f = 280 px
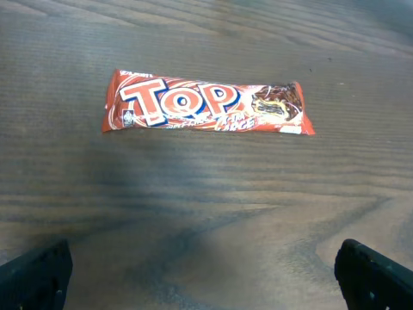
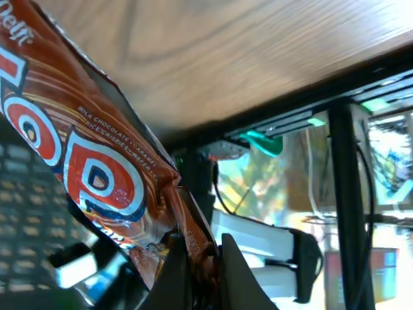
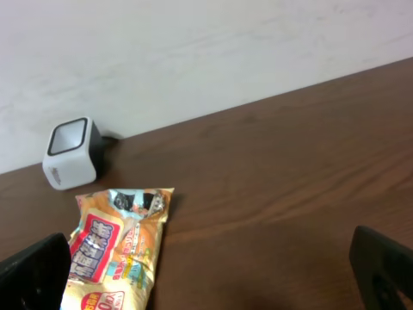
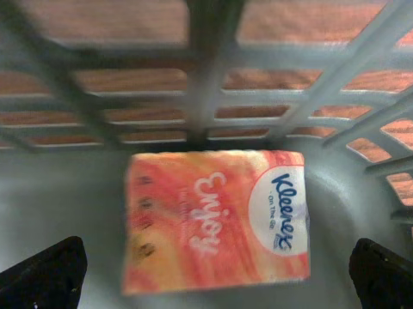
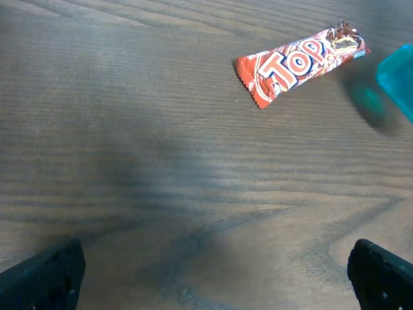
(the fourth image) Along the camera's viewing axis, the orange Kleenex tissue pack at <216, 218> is 0.111 meters out.
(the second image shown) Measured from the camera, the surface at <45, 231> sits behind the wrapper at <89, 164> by 0.319 meters.
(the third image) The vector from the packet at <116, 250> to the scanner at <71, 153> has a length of 0.241 meters.
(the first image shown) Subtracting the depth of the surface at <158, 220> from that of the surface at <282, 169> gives 0.047 meters.
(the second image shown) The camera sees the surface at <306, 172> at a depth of 1.523 meters.
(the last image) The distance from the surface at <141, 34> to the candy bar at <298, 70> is 0.149 meters.
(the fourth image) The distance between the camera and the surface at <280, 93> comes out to 0.093 meters.
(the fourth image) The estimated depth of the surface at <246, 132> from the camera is 0.123 meters.
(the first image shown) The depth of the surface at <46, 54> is 0.219 meters.
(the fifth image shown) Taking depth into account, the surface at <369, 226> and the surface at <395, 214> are 0.032 meters apart.
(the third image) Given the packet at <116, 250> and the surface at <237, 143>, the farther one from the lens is the surface at <237, 143>.
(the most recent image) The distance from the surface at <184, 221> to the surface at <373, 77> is 0.271 meters.
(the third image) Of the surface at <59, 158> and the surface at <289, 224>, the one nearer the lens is the surface at <289, 224>.
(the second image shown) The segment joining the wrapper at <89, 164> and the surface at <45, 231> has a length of 0.394 meters.
